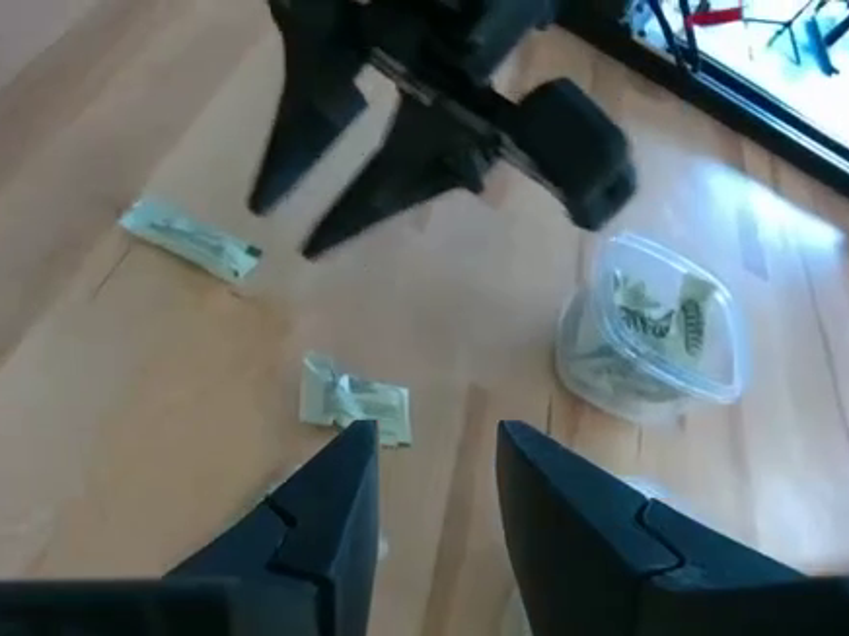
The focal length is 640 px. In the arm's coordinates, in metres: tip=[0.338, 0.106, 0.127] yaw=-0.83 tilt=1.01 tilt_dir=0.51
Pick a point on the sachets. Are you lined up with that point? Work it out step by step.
Sachets: at (353, 397)
Where the gripper would land, going straight down: (283, 623)
Gap right in the picture ≈ 0.019 m
Gap up in the picture ≈ 0.090 m
Picture right, in the arm's axes = (cos(yaw), sin(yaw)) = (cos(-0.83), sin(-0.83)) = (0.675, -0.738)
Picture up, in the arm's axes = (-sin(yaw), cos(yaw)) = (0.738, 0.675)
Move = gap right · picture right + gap up · picture up = 0.019 · (0.675, -0.738) + 0.090 · (0.738, 0.675) = (0.079, 0.047) m
New position = tip + move = (0.338, 0.106) + (0.079, 0.047) = (0.417, 0.153) m
Length of the move = √(0.079² + 0.047²) = 0.092 m
Lined up (within 0.02 m)? 0.092 ≥ 0.02, so no
